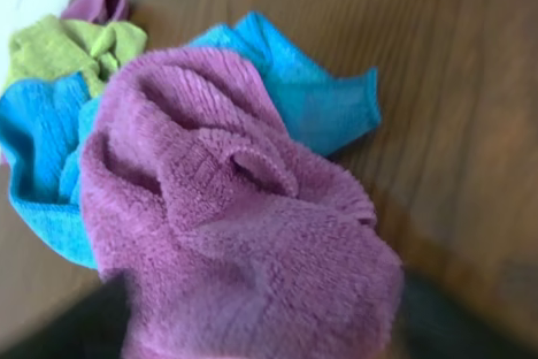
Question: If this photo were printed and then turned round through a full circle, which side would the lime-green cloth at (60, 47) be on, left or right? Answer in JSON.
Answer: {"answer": "left"}

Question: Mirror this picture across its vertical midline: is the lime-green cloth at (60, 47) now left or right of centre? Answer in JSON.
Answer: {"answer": "right"}

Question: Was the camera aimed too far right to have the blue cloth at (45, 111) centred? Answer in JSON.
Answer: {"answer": "yes"}

